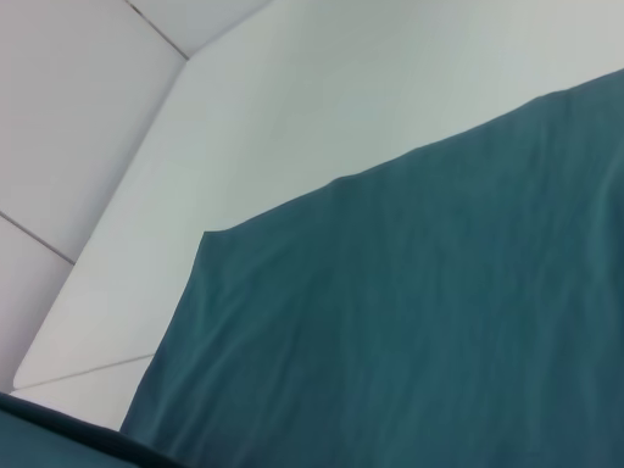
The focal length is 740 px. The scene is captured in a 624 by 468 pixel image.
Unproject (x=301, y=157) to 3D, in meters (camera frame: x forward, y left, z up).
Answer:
(0.679, 0.010, 0.070)

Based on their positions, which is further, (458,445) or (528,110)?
(528,110)

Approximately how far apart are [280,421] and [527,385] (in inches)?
6.82

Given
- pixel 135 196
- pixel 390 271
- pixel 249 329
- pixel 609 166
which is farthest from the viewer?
pixel 135 196

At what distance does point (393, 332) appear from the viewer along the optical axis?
446mm

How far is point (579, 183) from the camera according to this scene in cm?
41.1

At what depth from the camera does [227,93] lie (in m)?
0.93

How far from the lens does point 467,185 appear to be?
480 mm

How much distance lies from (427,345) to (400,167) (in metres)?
0.17

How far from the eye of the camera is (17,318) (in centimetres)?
92.5

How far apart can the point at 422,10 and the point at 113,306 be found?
43.1cm

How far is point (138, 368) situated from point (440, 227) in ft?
1.06

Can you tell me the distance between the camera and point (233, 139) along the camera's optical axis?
82.6cm

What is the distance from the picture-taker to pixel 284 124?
75.0 centimetres

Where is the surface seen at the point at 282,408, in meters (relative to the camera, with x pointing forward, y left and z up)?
(0.475, 0.019, -0.112)

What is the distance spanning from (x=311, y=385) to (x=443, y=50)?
0.31m

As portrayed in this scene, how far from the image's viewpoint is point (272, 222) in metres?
0.64

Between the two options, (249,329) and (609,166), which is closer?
(609,166)

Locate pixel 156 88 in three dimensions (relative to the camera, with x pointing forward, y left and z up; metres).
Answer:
(1.097, 0.230, 0.216)

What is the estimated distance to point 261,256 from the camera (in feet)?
2.01

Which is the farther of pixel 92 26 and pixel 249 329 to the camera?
pixel 92 26

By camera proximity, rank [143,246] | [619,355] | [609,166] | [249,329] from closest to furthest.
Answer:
[619,355] → [609,166] → [249,329] → [143,246]

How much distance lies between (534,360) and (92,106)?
2.669ft
